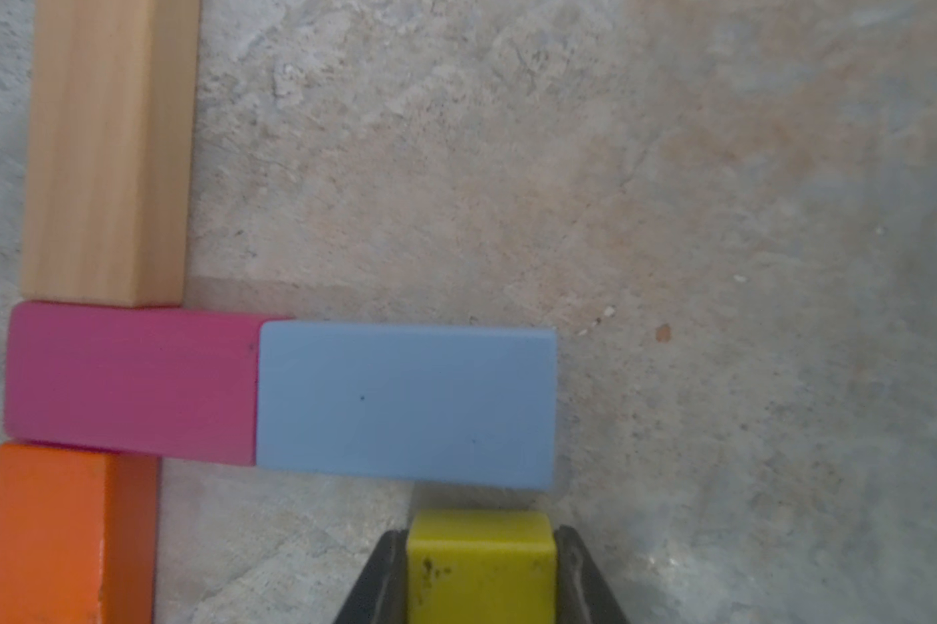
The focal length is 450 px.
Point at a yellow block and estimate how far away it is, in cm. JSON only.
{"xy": [479, 557], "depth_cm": 8.1}
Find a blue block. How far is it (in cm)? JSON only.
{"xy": [404, 403], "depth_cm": 8.8}
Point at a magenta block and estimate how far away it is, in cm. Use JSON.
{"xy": [120, 380], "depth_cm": 9.7}
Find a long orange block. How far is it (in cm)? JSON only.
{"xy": [76, 502], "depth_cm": 9.8}
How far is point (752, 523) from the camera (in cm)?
9.4
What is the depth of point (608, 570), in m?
0.098
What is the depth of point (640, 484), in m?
0.097
